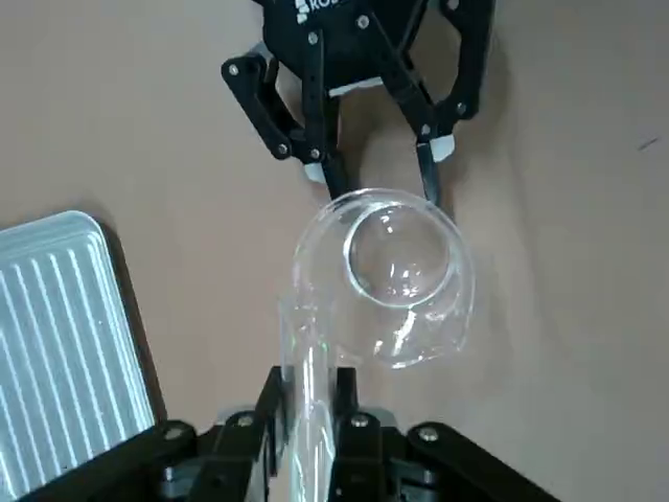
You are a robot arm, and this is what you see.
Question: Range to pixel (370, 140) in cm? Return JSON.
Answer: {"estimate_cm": 26.1}

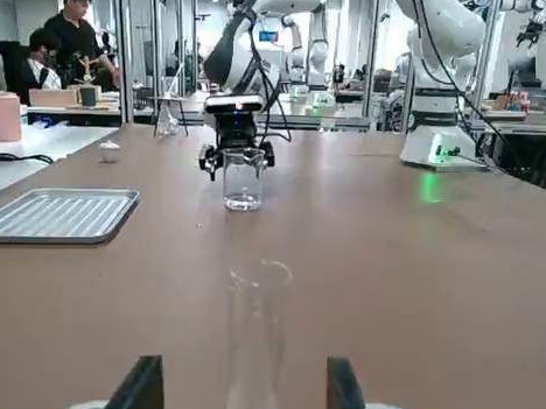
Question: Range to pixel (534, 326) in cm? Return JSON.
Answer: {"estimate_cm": 45.2}

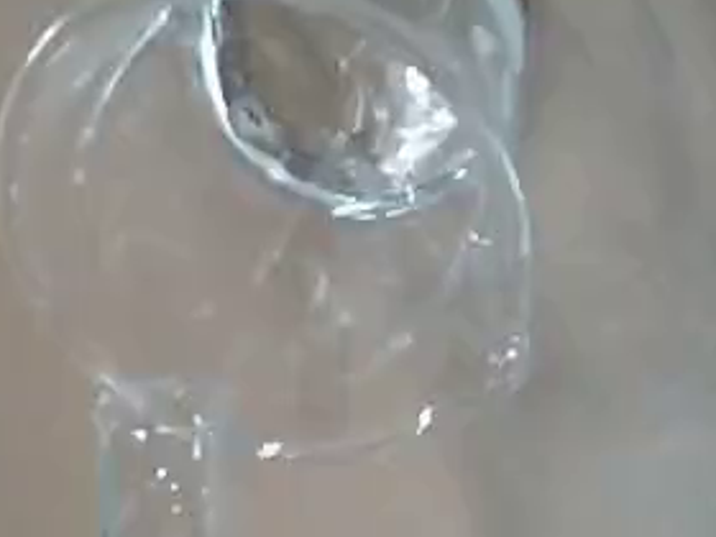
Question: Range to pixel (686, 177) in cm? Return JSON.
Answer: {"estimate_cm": 22.7}

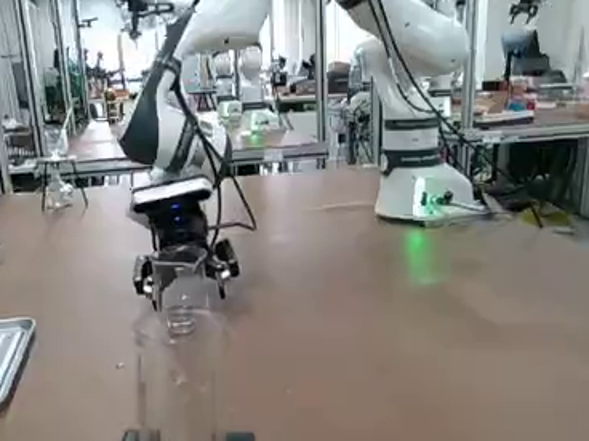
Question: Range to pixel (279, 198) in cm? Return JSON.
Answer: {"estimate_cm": 159.9}

